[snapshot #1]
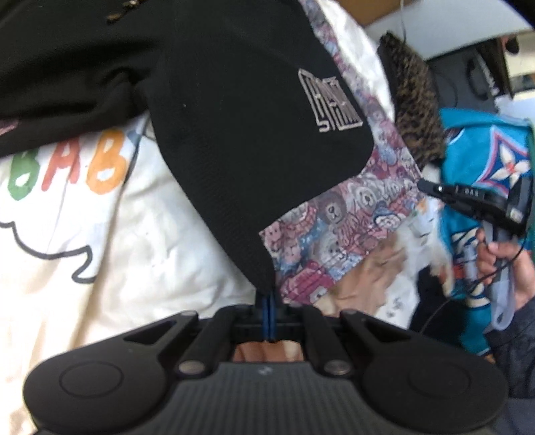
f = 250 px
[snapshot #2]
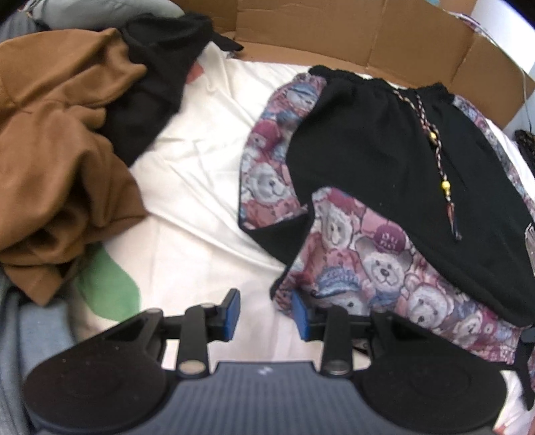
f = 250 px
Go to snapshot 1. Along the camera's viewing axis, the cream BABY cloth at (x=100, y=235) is 12.6 centimeters out.
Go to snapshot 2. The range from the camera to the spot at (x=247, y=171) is 20.7 centimeters.
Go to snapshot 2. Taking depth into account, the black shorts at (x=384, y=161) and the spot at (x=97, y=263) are 29.2 centimeters apart.
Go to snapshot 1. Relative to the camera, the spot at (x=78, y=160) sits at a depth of 12.1 centimeters.
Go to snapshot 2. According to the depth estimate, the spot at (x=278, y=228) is 18.3 centimeters from the camera.
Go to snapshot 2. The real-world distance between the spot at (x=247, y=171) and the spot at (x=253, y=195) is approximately 2.4 centimeters.
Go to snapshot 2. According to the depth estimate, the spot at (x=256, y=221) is 19.6 centimeters from the camera.
